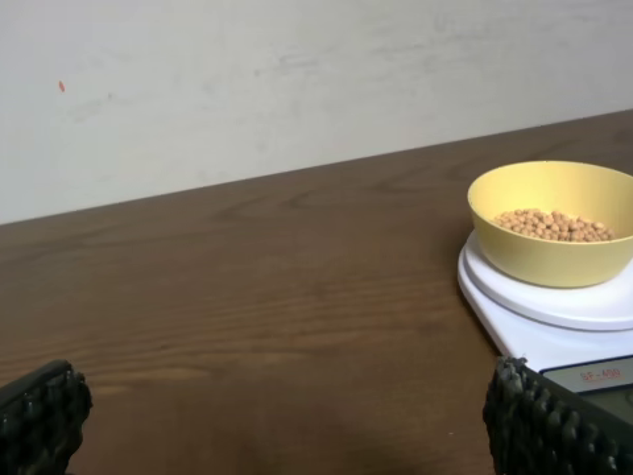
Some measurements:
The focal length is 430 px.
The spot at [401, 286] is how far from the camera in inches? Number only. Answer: 14.4
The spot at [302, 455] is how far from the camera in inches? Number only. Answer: 9.7
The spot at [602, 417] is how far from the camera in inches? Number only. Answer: 2.9
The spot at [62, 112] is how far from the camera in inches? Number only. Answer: 20.2
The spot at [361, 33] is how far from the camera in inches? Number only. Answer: 21.5
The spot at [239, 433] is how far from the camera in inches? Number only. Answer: 10.3
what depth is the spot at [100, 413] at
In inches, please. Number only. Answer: 11.1
